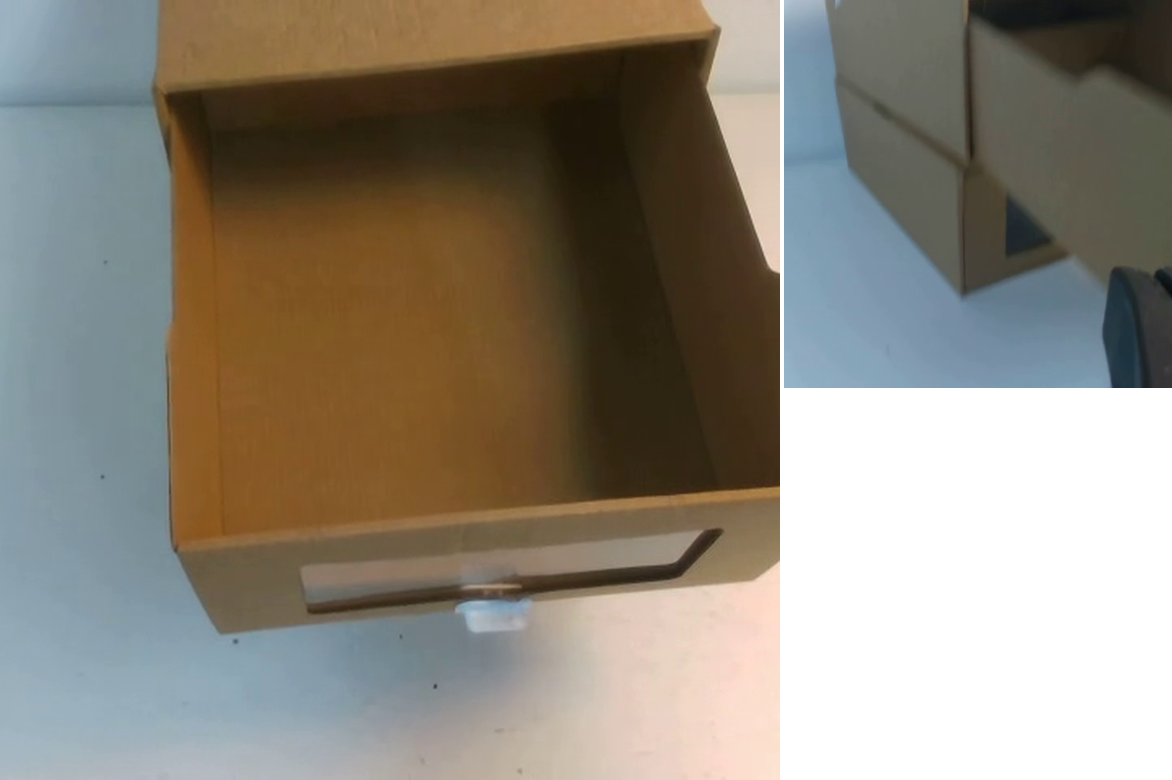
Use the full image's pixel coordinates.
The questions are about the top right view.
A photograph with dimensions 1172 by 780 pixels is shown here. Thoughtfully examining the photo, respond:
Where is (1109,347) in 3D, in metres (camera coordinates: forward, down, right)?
(0.116, 0.036, 0.031)

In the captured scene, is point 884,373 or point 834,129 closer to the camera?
point 884,373

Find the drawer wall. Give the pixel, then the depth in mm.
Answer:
(1091, 154), 260 mm

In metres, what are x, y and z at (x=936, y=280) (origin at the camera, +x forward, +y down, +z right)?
(0.451, 0.080, -0.038)

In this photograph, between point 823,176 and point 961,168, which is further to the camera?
point 823,176

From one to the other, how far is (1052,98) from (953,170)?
131 mm

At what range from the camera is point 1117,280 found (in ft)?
0.363

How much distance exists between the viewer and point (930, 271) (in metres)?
0.463

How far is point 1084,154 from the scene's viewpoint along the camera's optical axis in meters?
0.265

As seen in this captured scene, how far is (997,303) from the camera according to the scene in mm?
420

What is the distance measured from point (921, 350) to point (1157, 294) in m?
0.301

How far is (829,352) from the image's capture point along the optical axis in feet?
1.229

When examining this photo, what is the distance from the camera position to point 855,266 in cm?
47.3

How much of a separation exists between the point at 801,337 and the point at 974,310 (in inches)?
5.54

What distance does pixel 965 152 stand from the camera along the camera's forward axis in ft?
1.226

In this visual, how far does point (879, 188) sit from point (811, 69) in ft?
0.661

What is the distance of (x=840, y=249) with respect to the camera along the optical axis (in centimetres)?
50.0
